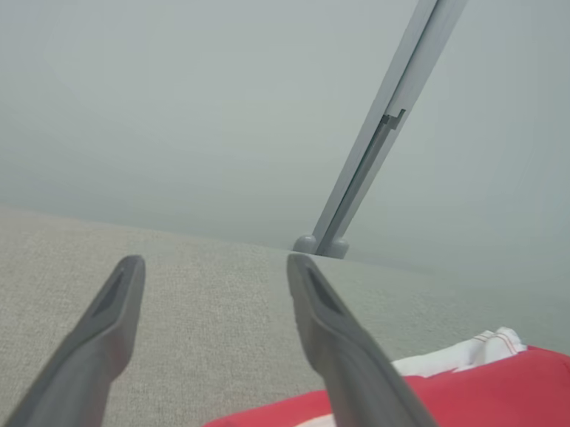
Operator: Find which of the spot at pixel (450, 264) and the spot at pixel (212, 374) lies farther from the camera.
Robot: The spot at pixel (450, 264).
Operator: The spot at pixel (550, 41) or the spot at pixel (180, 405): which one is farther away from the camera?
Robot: The spot at pixel (550, 41).
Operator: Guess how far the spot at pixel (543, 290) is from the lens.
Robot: Approx. 0.988 metres.
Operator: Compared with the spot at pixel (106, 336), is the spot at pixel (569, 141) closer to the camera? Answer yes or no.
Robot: No.
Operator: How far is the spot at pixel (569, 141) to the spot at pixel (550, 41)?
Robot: Approx. 0.211 metres.
